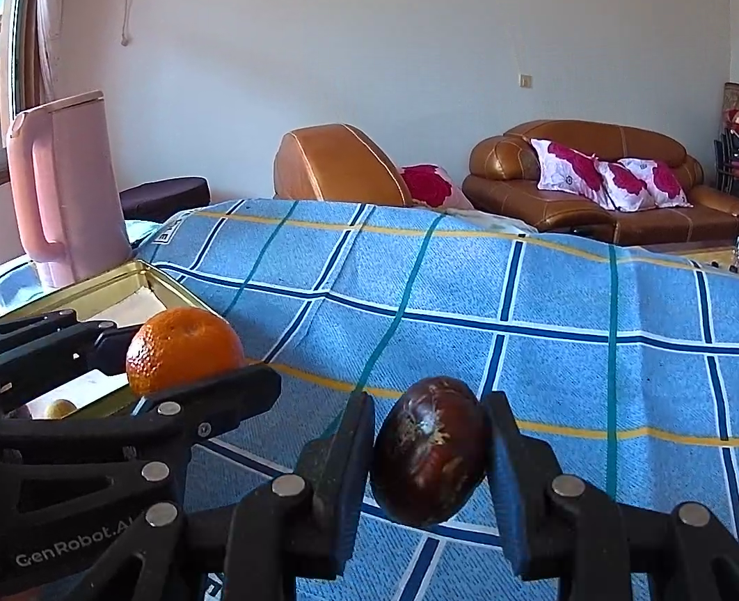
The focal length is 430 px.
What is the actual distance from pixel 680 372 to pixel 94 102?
2.025ft

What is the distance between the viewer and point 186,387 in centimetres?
12.3

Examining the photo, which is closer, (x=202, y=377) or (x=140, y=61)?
(x=202, y=377)

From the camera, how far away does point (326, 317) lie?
0.33 meters

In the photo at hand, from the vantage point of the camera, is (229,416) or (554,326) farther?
(554,326)

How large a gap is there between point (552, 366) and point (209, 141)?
247.6 centimetres

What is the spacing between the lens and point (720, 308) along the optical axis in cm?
23.9

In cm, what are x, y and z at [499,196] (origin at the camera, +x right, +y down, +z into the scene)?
(70.2, -57.3, 221.0)

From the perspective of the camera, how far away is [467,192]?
2.44 m

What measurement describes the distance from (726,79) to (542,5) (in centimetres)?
237.9

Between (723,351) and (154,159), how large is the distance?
2688mm

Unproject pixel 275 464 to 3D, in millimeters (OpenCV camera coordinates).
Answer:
(-52, 87, 213)

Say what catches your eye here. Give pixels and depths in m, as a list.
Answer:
- dark brown-purple fruit (430,458): 0.092 m
- pink jug (64,190): 0.377 m

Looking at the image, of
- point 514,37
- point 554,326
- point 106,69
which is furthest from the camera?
point 514,37

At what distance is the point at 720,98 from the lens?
274.7cm

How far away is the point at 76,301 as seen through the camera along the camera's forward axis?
324mm

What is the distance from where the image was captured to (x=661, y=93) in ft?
8.61

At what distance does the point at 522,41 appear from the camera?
2327mm
